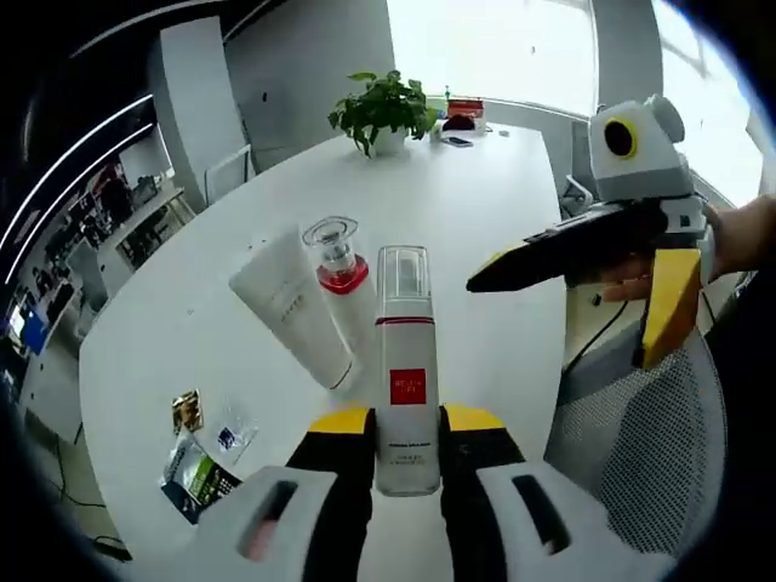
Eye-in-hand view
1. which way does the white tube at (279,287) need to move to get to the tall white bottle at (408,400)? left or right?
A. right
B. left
A.
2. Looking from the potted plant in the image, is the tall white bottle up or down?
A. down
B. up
A.
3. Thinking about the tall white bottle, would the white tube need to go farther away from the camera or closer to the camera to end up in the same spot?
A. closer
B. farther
A.
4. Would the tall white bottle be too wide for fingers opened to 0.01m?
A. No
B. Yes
B.
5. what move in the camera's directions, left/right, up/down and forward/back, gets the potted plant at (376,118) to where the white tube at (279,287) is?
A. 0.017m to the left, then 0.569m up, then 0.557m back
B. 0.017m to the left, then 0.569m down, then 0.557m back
B.
